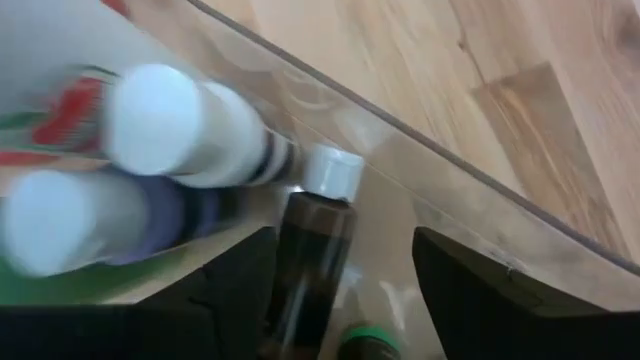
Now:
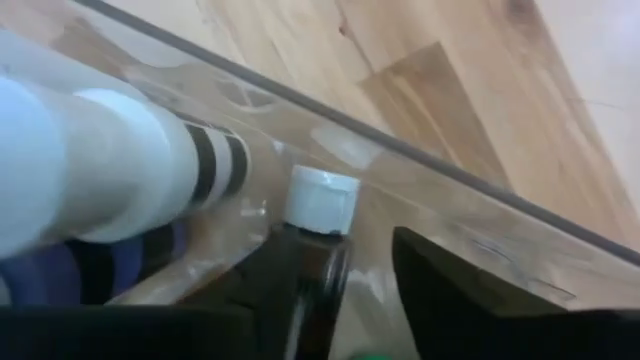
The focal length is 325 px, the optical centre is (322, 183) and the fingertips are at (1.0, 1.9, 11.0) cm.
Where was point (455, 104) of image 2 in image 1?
[558, 117]
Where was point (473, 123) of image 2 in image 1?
[574, 136]
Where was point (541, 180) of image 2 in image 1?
[633, 191]
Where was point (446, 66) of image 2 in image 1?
[554, 84]
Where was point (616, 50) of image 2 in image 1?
out of view
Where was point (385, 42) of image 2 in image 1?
[498, 57]
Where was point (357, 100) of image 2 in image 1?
[467, 105]
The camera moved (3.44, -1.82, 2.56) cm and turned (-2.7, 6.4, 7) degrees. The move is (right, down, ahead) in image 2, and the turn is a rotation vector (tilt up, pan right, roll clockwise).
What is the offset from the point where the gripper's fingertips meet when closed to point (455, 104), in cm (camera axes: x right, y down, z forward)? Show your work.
Match in image 1: (558, 117)
Lens distortion: small
With the camera's turn undone = (558, 117) rotated by (2.7, -6.4, -7) degrees = (499, 81)
Shift in x = 499 − 455 = 44 px
Pixels from centre = 499 − 322 = 177 px
Depth = (focal length × move right − pixels from centre × move ahead) / shift = (325 × 3.44 − 177 × 2.56) / 44 = (1118 − 453.12) / 44 = 664.88 / 44 = 15.1 cm
Right of the camera = (x − centre x) × depth / focal length = (455 − 322) × 15.1 / 325 = 6.2 cm
Down from the camera = (y − centre y) × depth / focal length = (104 − 183) × 15.1 / 325 = -3.7 cm
Offset = (right, down, depth) − fingertips = (6.2, -3.7, 15.1) − (1.0, 1.9, 11.0) = (5.2, -5.6, 4.1) cm
Between the fingers? no
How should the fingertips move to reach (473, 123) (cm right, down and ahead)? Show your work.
Match in image 1: (574, 136)
Lens distortion: small
With the camera's turn undone = (574, 136) rotated by (2.7, -6.4, -7) degrees = (515, 98)
Shift in x = 515 − 473 = 42 px
Pixels from centre = 515 − 322 = 193 px
Depth = (focal length × move right − pixels from centre × move ahead) / shift = (325 × 3.44 − 193 × 2.56) / 42 = (1118 − 494.08) / 42 = 623.92 / 42 = 14.9 cm
Right of the camera = (x − centre x) × depth / focal length = (473 − 322) × 14.9 / 325 = 6.9 cm
Down from the camera = (y − centre y) × depth / focal length = (123 − 183) × 14.9 / 325 = -2.8 cm
Offset = (right, down, depth) − fingertips = (6.9, -2.8, 14.9) − (1.0, 1.9, 11.0) = (5.9, -4.7, 3.9) cm
Between the fingers? no
